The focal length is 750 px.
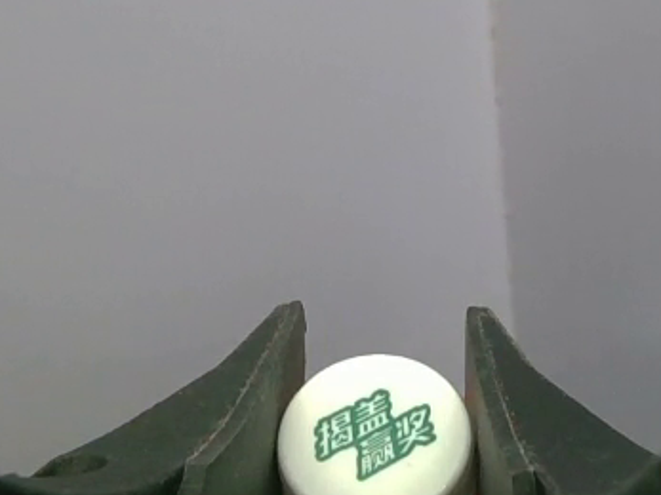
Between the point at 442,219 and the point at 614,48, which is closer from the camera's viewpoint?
the point at 614,48

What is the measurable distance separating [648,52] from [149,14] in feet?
1.023

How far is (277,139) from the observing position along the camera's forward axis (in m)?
0.441

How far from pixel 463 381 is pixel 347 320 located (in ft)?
0.466

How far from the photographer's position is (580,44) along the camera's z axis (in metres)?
0.506

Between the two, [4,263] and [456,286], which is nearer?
[4,263]

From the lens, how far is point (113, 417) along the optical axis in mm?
409

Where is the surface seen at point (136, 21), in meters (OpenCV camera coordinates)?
(-0.095, -0.112, 0.381)

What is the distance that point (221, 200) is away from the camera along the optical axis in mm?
423

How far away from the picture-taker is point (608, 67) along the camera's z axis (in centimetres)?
49.4

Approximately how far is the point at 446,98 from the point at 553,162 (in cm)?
9.8

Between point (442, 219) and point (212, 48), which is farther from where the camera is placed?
point (442, 219)

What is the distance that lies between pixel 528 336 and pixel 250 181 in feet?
1.026

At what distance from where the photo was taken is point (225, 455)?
83 mm

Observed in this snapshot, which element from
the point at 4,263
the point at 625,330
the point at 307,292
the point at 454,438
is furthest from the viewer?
the point at 625,330

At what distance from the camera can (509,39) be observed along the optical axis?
1.804 ft

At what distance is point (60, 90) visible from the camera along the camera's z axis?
36.3cm

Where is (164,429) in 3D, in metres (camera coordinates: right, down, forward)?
(-0.019, 0.021, 0.089)

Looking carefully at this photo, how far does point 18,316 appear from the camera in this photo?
1.214 feet

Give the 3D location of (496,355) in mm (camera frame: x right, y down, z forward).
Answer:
(25, 16, 112)

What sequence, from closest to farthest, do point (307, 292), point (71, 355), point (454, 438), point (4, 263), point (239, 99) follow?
1. point (454, 438)
2. point (4, 263)
3. point (71, 355)
4. point (239, 99)
5. point (307, 292)

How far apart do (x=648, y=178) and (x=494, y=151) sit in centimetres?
12.7

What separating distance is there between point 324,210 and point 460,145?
0.139 m
